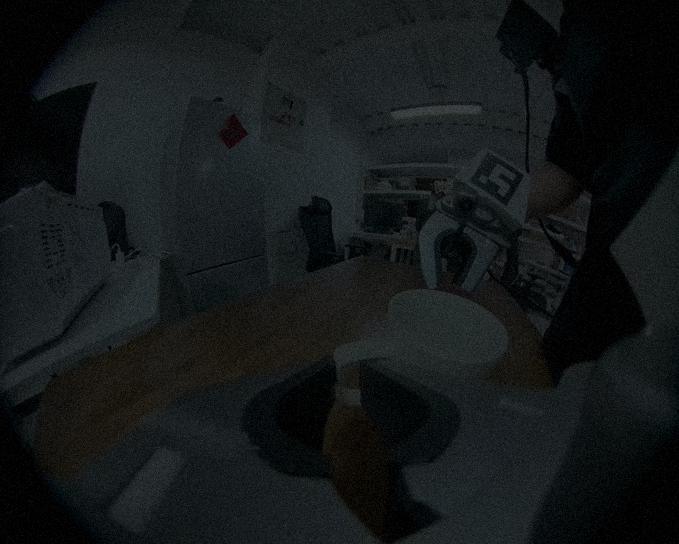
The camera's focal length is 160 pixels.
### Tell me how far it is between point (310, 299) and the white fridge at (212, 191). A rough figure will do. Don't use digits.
Twenty-nine inches

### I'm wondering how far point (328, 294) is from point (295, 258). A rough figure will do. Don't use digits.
Fifty-one inches

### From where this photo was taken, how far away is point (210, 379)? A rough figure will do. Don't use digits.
Five inches

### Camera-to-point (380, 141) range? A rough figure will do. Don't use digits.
Ninety-three inches

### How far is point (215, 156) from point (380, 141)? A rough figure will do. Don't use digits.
One hundred fourteen inches

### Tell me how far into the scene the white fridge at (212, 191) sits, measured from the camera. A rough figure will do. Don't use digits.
Twenty-three inches

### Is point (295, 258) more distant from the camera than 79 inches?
No

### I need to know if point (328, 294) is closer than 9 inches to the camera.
No

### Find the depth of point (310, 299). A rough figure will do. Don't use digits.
Thirteen inches

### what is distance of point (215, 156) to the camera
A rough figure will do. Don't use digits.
Twenty-one inches

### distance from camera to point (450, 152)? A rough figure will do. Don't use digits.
Eighty-two inches

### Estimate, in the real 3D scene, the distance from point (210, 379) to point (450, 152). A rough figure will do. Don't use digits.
One hundred forty-one inches

